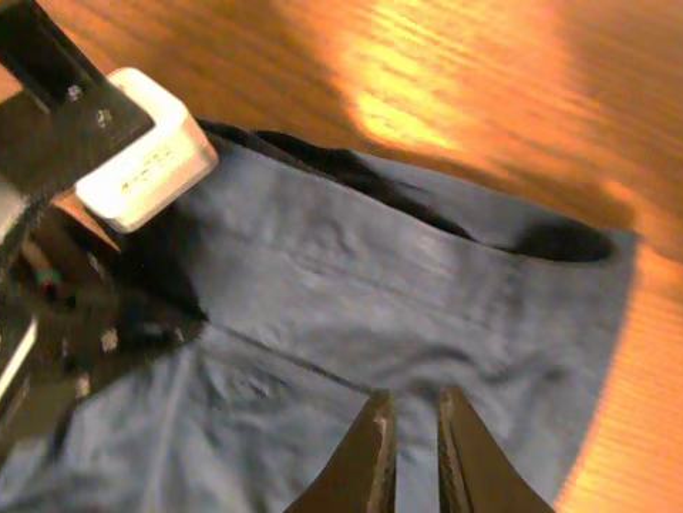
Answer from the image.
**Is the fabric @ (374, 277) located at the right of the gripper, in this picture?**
no

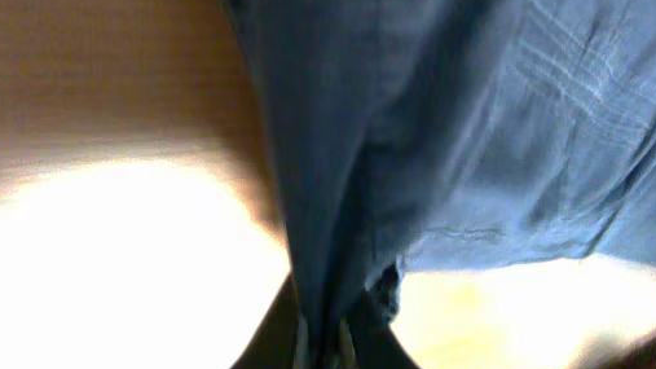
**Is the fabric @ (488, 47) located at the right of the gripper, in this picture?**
yes

